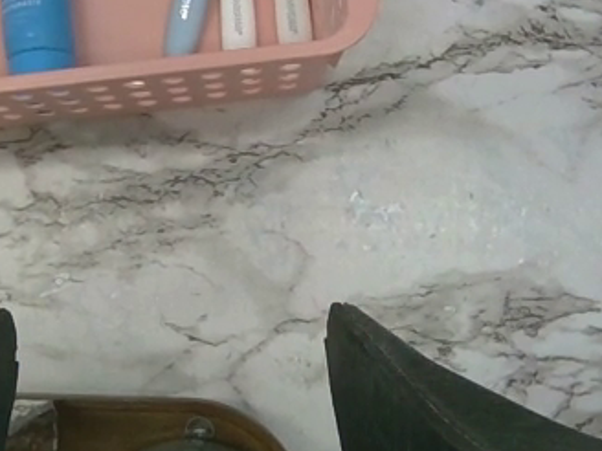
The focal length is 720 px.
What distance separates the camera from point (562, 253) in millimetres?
324

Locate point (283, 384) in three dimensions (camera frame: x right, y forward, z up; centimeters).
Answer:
(-0.8, 31.3, -6.9)

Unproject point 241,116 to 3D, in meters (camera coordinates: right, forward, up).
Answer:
(-0.027, 0.324, 0.049)

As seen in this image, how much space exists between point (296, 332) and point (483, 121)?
123 millimetres

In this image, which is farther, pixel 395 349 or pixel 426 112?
pixel 426 112

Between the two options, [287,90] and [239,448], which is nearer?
[239,448]

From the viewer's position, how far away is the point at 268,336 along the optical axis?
0.315 m

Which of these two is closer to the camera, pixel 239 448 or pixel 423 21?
pixel 239 448

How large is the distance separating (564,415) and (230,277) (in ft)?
0.498

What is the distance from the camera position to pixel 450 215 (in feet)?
1.062

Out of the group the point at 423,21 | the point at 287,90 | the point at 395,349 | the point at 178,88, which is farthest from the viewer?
the point at 423,21

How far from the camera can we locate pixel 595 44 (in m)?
0.334

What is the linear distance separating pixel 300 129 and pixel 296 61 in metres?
0.078

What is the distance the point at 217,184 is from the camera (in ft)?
1.051

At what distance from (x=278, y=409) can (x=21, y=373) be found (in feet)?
0.379

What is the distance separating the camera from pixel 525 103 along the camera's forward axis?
33.0 cm

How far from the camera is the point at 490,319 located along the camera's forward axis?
12.61 inches

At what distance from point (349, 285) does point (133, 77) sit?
0.438 ft

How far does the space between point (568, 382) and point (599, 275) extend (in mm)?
47

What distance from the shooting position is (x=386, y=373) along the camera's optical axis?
0.348ft

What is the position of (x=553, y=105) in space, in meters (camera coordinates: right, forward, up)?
(0.108, 0.331, 0.052)

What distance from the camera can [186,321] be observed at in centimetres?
31.4

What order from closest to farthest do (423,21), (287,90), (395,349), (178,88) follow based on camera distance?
(395,349) → (178,88) → (287,90) → (423,21)
